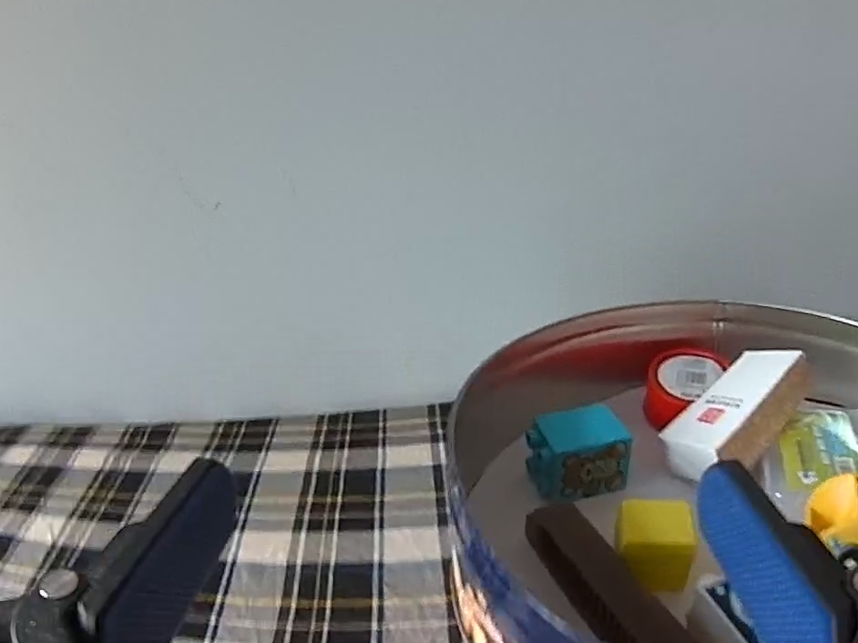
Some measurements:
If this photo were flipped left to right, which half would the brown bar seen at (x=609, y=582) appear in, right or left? Left
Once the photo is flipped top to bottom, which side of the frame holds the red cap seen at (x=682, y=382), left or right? Right
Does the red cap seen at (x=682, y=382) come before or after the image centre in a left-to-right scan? After
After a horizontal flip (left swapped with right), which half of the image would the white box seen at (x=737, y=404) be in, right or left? Left
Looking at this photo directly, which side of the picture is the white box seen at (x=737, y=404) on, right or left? Right
